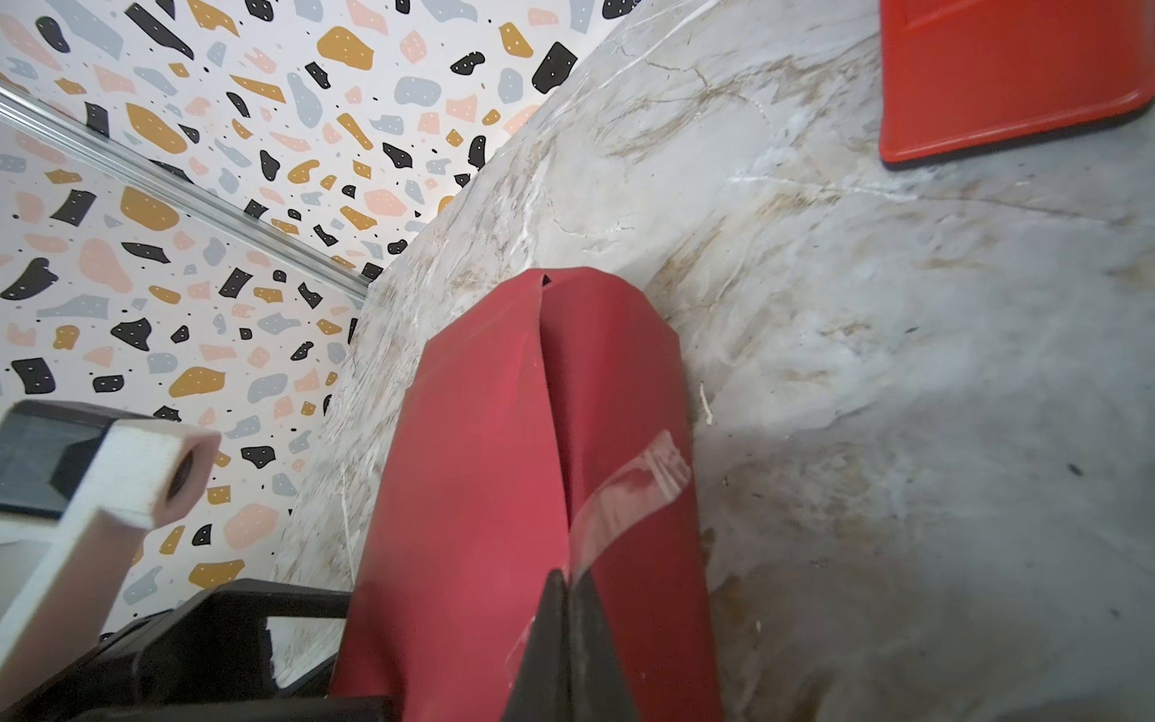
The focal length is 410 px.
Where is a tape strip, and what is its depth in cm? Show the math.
Pixel: (631, 494)
Endpoints: (601, 483), (636, 523)
Span in the image = √((636 − 601)² + (523 − 483)²) = 53 px
Actual span ≈ 1.6 cm
Distance = focal length × actual span / span in the image = 410 × 1.6 / 53 = 12.4 cm
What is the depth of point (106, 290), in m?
0.55
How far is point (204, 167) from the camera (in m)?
0.60
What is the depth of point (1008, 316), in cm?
11.8
